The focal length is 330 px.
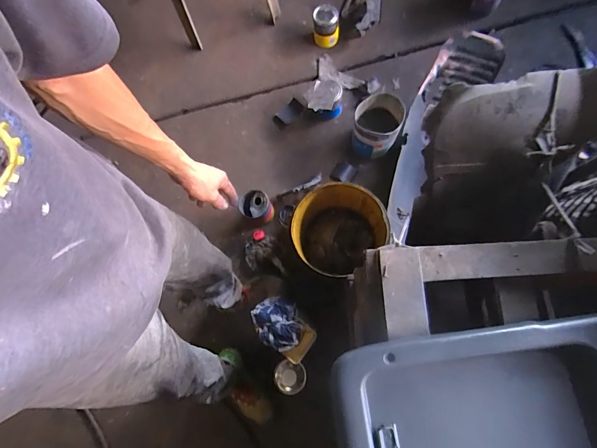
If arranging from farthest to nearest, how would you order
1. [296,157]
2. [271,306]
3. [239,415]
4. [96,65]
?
[296,157] → [239,415] → [271,306] → [96,65]

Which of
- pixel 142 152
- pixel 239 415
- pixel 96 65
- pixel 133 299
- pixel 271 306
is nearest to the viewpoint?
pixel 96 65

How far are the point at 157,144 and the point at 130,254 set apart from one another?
0.497 ft

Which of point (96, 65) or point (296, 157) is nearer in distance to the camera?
point (96, 65)

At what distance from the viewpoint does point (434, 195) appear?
0.694m

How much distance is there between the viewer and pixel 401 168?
121.7 centimetres

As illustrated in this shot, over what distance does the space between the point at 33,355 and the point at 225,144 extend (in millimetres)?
1193

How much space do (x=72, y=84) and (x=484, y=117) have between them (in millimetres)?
634

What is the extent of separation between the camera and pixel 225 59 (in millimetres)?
1413

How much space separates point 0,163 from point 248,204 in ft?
3.177

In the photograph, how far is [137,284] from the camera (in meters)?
0.383

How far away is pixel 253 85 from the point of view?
4.539 ft

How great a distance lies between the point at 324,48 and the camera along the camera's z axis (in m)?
1.383

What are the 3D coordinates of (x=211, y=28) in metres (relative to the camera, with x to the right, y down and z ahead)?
(-0.378, -0.847, 1.437)

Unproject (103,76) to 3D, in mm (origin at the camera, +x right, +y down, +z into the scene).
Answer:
(-211, -159, 361)

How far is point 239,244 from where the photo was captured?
1.219 metres

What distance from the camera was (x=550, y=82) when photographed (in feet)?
1.872

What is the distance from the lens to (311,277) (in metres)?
1.160

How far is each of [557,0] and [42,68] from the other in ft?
5.531

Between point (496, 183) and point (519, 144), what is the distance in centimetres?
8.3

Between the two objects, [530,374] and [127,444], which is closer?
[530,374]

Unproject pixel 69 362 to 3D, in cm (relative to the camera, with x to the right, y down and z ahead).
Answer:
(-19.4, 11.7, 28.9)

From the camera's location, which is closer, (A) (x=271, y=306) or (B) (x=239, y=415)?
(A) (x=271, y=306)
